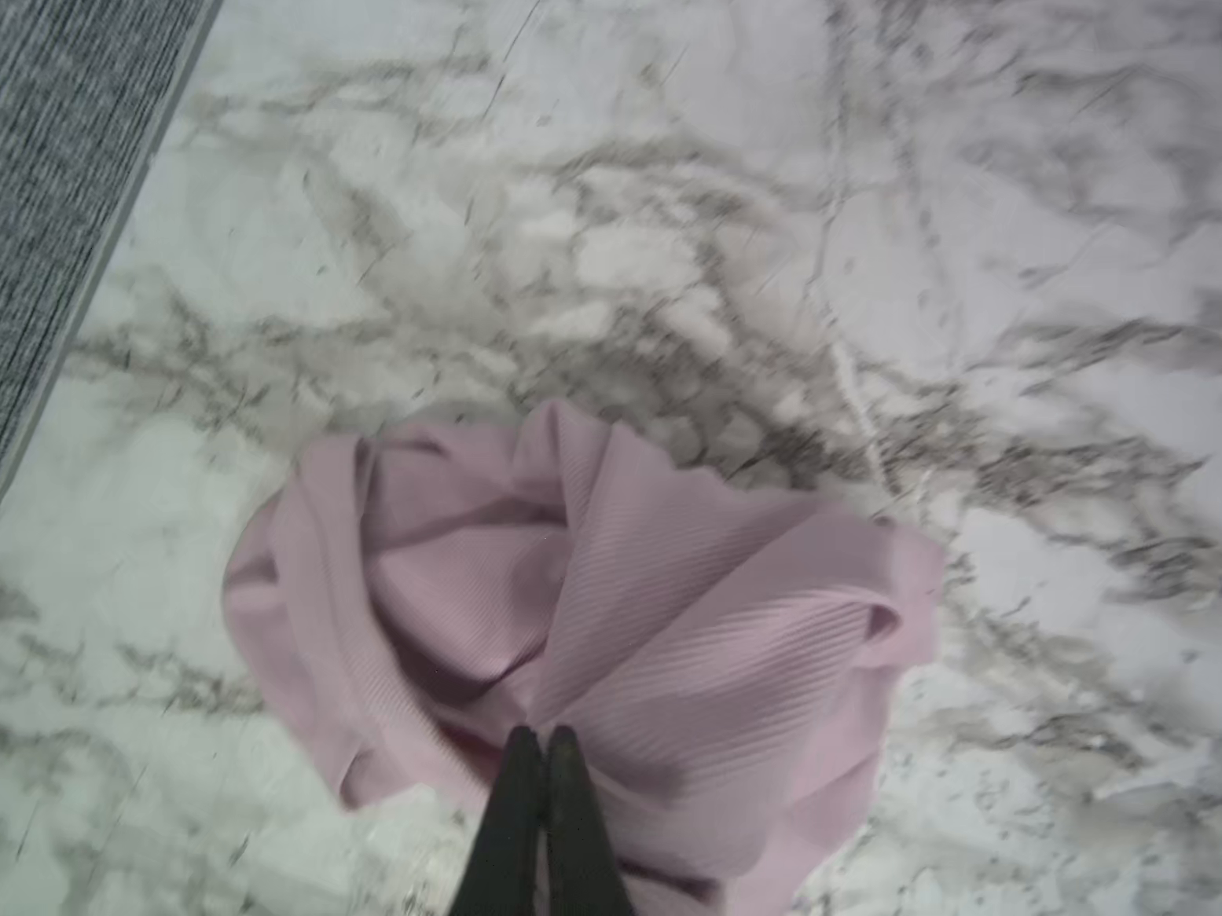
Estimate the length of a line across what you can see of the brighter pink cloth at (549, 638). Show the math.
True span ≈ 24.4 cm
Opposite edges: (246, 528), (875, 758)
Span in pixels = √((875 − 246)² + (758 − 528)²) = 670 px
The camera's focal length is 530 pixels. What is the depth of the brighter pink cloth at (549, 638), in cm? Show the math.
Depth = focal length × true span / span in pixels = 530 × 24.4 / 670 = 19.3 cm
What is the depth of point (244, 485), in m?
0.242
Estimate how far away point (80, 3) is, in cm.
29.5
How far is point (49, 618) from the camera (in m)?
0.237
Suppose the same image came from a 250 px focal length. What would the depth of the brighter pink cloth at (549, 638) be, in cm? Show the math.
Depth = focal length × true span / span in pixels = 250 × 24.4 / 670 = 9.1 cm
